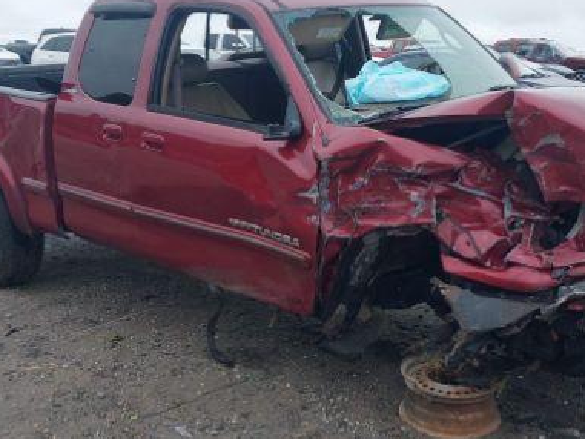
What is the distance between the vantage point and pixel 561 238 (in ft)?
10.2

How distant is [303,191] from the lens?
11.7ft

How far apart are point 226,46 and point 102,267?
2067 mm

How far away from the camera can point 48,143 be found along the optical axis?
4.99m

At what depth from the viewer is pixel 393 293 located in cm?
379

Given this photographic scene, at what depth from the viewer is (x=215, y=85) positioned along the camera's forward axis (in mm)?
4851

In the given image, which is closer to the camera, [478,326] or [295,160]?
[478,326]

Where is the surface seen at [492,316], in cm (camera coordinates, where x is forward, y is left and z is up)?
(300, -75, -37)

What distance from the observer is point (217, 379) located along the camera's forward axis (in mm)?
4308

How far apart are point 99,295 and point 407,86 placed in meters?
2.77

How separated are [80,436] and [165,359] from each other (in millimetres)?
827

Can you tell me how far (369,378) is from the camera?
423 cm

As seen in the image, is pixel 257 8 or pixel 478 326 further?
pixel 257 8

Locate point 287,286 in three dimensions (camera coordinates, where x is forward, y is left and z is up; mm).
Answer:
(3790, 20, -310)

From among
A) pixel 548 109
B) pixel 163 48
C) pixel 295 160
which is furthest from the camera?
pixel 163 48

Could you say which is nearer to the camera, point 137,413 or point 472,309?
point 472,309

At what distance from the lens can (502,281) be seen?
2979mm

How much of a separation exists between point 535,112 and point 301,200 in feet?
3.56

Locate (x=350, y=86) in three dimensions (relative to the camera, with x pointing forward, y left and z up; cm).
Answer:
(405, -29, 67)

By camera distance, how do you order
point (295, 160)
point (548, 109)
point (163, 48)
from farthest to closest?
point (163, 48), point (295, 160), point (548, 109)

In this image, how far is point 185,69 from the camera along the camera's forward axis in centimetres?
456

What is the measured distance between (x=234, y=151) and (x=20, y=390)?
66.4 inches

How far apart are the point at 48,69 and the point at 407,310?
3.96m
